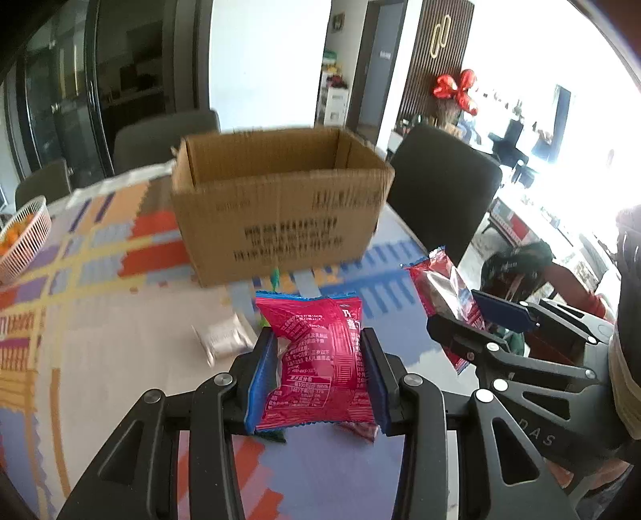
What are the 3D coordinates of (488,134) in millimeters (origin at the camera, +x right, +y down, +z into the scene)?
(2567, -2070, 2584)

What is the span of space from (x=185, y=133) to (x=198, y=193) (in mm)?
605

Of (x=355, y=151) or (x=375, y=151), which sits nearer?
(x=375, y=151)

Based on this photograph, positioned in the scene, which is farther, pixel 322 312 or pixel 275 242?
pixel 275 242

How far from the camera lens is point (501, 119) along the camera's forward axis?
217.2 centimetres

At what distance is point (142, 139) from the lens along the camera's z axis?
1.745ft

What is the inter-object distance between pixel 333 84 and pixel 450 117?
1.755m

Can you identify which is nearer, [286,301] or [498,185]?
[286,301]

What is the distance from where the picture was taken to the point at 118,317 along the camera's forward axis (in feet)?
0.805

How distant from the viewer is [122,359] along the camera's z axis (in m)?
0.212

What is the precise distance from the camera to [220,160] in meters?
0.302

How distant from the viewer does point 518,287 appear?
440mm

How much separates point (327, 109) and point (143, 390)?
370.2 cm

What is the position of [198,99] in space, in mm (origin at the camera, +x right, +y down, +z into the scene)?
(-617, -901, 937)

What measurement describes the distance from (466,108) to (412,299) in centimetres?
253.9

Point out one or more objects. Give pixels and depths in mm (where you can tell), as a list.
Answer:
- pink-red snack packet (317, 360): 91 mm
- silver packet (222, 340): 230 mm
- patterned tablecloth (100, 280)
- open cardboard box (281, 208): 235 mm

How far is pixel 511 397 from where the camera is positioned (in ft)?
0.212

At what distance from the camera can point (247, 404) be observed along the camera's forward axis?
0.069 m
